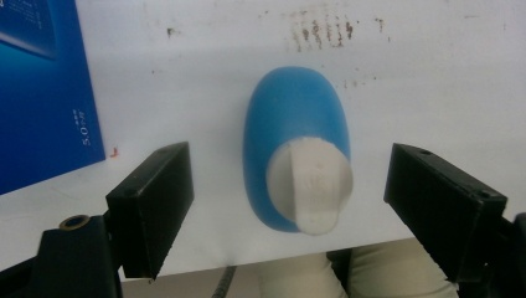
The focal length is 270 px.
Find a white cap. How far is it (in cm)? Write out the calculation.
Position in the image: (309, 173)
Opposite edges: (289, 219), (327, 142)
Size in the image = √((327 - 289)² + (219 - 142)²) = 86 px
Actual size ≈ 3.1 cm
Distance = focal length · actual size / size in the image = 270 · 3.1 / 86 = 9.7 cm
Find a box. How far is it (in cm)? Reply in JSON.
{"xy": [50, 132], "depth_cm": 20.6}
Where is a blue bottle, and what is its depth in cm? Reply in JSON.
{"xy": [297, 152], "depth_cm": 9.8}
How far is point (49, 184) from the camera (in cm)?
28.0
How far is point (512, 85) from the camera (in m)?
0.295
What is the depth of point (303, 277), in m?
0.444
